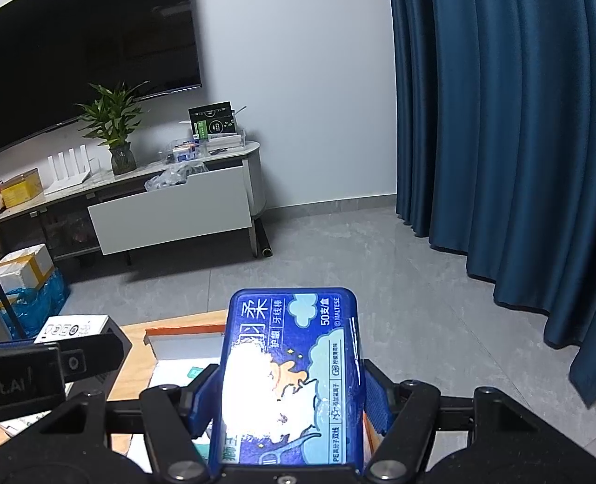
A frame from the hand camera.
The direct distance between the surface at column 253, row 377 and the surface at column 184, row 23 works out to 1.60 m.
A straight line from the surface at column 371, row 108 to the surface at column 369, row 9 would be 0.51 m long.
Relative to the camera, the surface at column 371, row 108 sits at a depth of 1.59 m.
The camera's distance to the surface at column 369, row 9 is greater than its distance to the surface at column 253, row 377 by 1.25 m.
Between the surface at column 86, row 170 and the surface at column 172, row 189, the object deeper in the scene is the surface at column 86, row 170.
